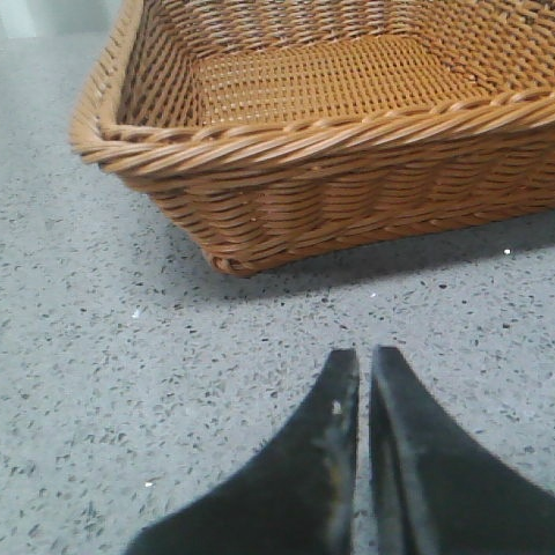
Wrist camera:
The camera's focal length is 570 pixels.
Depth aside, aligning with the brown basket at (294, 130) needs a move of 0.7 inches to the left and 1.8 inches up.
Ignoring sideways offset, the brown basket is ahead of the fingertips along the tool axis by 3.1 inches.
